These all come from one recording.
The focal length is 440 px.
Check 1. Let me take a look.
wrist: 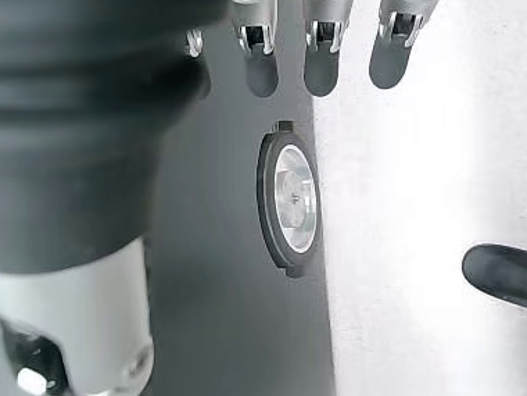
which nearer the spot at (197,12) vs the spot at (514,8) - The spot at (197,12)
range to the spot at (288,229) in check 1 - 54cm
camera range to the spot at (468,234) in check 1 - 57cm
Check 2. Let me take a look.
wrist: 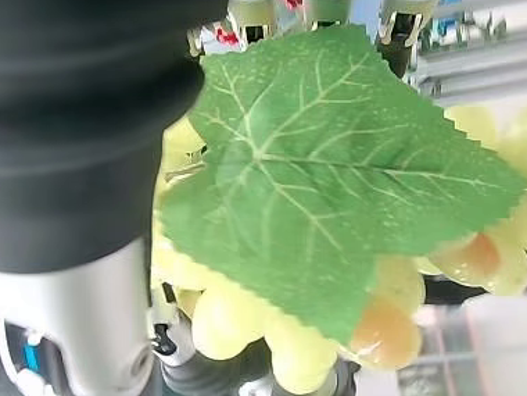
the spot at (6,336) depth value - 8cm
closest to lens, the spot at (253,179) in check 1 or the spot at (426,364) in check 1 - The spot at (253,179) in check 1
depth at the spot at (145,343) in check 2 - 10cm
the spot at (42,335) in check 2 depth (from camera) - 8cm
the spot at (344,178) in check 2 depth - 11cm
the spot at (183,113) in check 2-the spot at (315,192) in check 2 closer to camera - The spot at (183,113) in check 2
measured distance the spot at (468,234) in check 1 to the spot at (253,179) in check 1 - 30cm
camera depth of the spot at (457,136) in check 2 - 11cm
